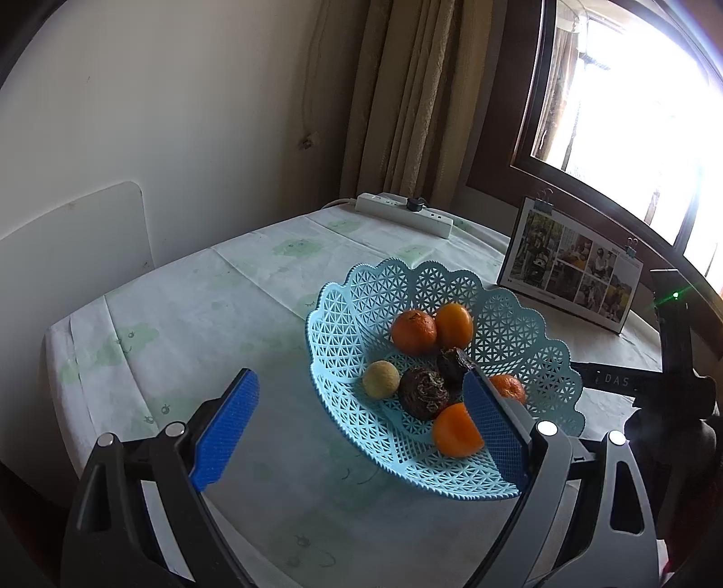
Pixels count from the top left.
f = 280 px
Between the spot at pixel (x=374, y=78) and the light blue lattice basket at (x=362, y=290), the one lying at greater depth is the spot at pixel (x=374, y=78).
Of the two, the photo collage board at (x=572, y=267) and the white power strip at (x=402, y=213), the farther is the white power strip.
Between the small pale yellow fruit at (x=381, y=379) and the spot at pixel (x=307, y=285), the object deeper in the scene is the spot at pixel (x=307, y=285).
The range from the camera to the spot at pixel (x=250, y=359) is 200 millimeters.
Relative to the camera, the spot at pixel (x=253, y=89) sits at a depth of 483 millimeters.
From where the picture was taken, the spot at pixel (x=352, y=368) is about 197 millimeters away.
distance from the white power strip at (x=402, y=213) to the spot at pixel (x=307, y=285) is roughly 279 millimeters
Comparing how far the spot at pixel (x=528, y=390) and the spot at pixel (x=546, y=274) are from the camera, the farther is the spot at pixel (x=546, y=274).
